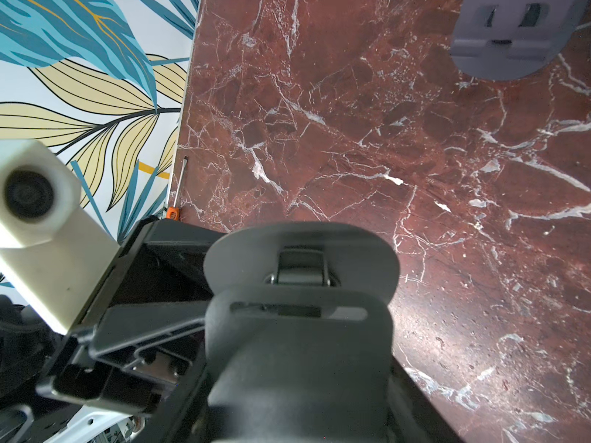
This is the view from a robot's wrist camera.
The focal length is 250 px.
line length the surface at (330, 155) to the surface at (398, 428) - 0.275 m
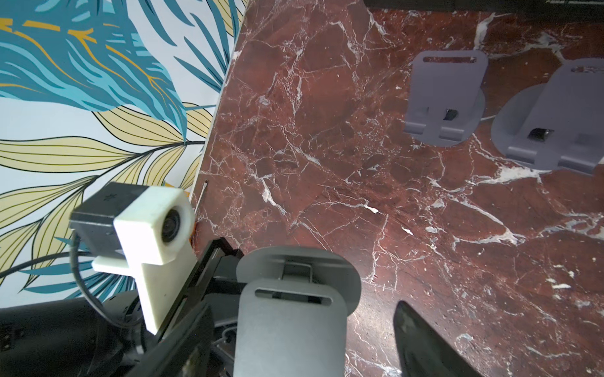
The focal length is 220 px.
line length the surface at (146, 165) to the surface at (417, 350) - 0.615 m
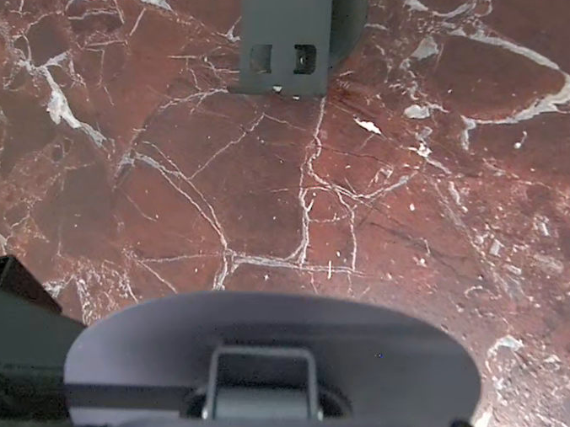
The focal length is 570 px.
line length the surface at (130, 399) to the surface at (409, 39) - 0.246 m
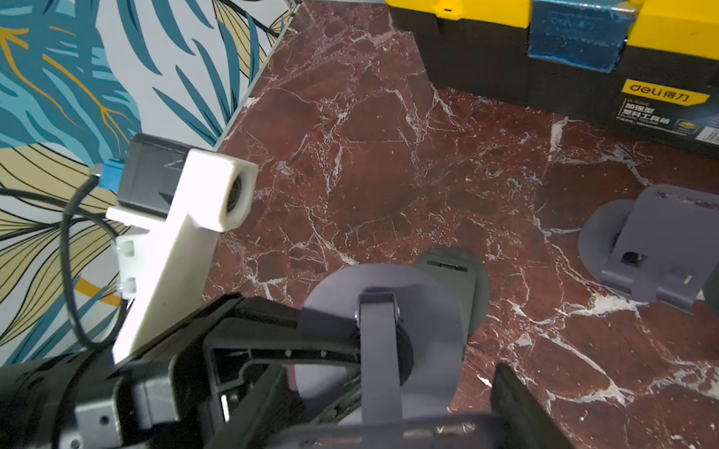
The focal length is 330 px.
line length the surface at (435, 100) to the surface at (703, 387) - 0.354 m
